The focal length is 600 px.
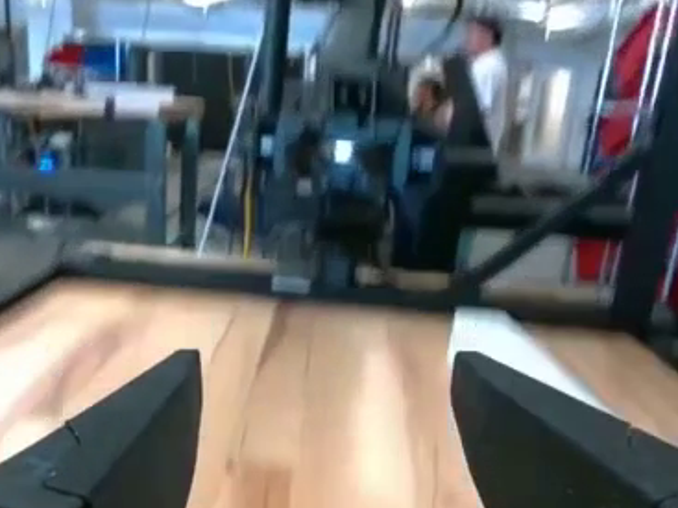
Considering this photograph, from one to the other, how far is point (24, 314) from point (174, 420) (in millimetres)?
530

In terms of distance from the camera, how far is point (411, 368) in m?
0.53

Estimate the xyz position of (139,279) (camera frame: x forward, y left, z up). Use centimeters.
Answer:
(65.2, 22.5, -2.9)

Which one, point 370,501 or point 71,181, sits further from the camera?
point 71,181

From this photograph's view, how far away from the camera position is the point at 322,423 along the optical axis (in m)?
0.43

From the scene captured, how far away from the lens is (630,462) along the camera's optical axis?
6.9 centimetres

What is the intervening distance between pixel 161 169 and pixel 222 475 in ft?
7.46

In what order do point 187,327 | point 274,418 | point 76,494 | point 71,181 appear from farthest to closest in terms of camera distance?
point 71,181, point 187,327, point 274,418, point 76,494

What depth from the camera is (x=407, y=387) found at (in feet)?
1.61

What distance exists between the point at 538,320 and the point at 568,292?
0.12 m

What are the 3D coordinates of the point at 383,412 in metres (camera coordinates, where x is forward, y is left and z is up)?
(0.451, -0.032, -0.119)

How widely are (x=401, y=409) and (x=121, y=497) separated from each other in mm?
414

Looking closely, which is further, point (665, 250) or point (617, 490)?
point (665, 250)

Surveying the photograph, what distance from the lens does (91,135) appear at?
2.44 meters

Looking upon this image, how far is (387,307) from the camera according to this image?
64.8cm

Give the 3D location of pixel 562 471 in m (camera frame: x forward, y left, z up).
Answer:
(0.075, -0.027, -0.027)

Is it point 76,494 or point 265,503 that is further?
point 265,503

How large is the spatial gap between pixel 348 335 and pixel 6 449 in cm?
31.4

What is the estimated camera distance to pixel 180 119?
2.45 meters

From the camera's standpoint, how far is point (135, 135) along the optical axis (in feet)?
8.00

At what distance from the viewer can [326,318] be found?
23.87 inches

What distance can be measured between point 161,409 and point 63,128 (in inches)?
105.54

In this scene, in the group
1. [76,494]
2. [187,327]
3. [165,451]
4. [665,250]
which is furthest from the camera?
[665,250]
